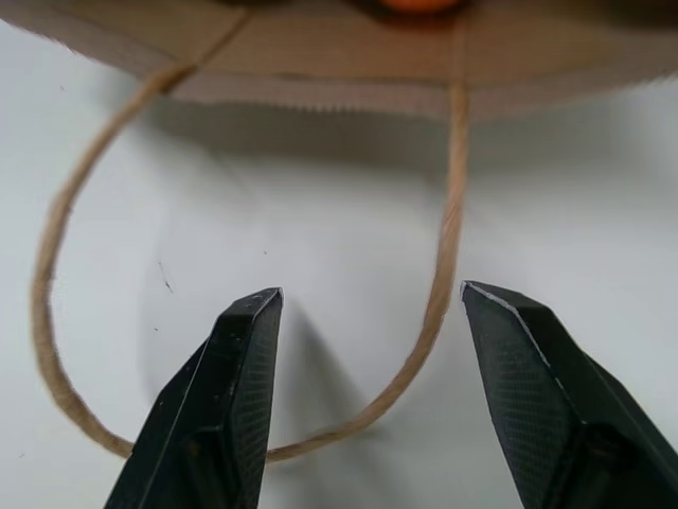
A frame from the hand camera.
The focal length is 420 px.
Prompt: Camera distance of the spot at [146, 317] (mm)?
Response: 118 mm

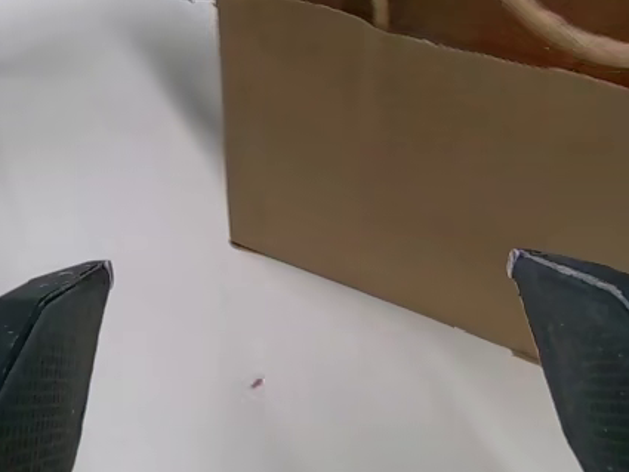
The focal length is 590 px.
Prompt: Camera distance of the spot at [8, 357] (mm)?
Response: 63 mm

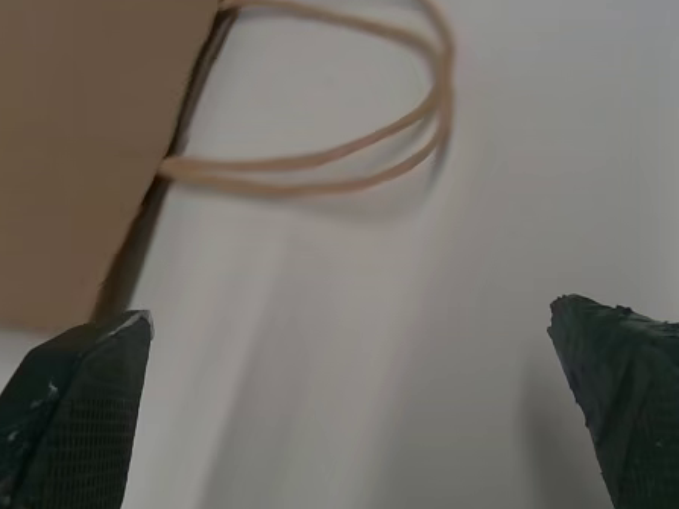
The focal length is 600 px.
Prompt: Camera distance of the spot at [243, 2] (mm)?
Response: 204 mm

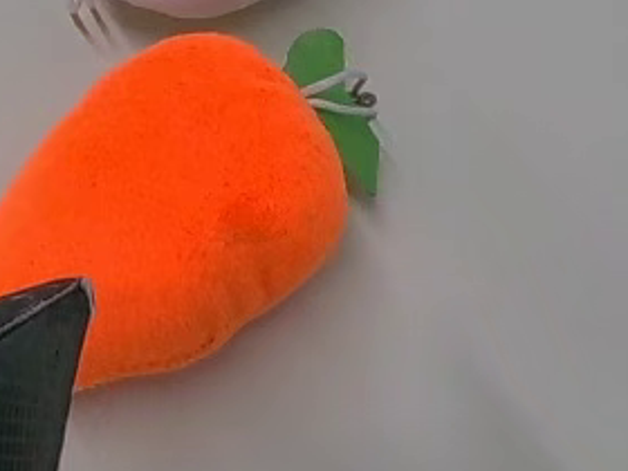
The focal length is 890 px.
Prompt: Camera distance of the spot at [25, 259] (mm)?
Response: 174 mm

